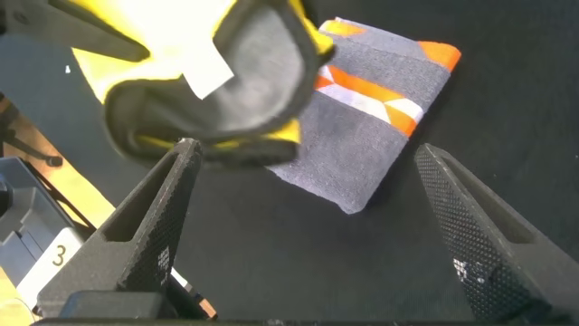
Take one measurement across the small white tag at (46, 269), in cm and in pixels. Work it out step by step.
Actual size: about 14.5 cm
Endpoints: (23, 299), (75, 232)
Size in pixels = sqrt((75 - 23)^2 + (299 - 232)^2) = 85 px
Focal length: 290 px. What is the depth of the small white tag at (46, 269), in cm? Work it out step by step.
Depth = focal length * actual size / size in pixels = 290 * 14.5 / 85 = 49.5 cm
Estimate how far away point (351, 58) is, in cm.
33.0
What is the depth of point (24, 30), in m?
0.163
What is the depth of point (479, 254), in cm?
8.5
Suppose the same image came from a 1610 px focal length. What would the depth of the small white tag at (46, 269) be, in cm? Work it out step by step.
Depth = focal length * actual size / size in pixels = 1610 * 14.5 / 85 = 274.6 cm
